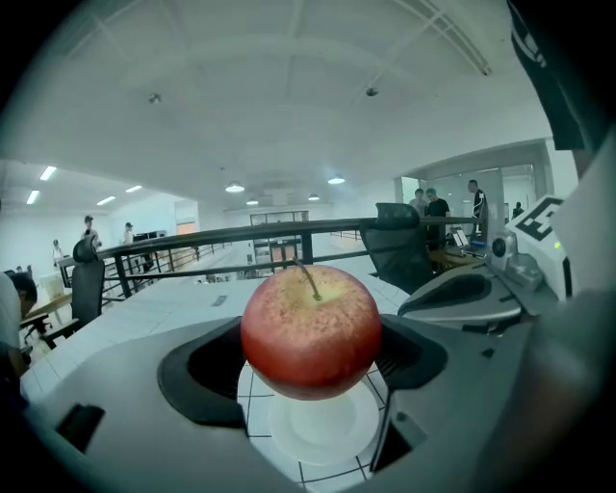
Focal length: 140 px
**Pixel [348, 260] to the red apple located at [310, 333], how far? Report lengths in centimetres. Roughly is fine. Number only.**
95

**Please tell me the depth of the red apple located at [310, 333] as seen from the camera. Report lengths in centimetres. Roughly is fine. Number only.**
6

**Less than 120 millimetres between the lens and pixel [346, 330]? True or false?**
True

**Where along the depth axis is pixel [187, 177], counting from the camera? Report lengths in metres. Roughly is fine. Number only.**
3.04

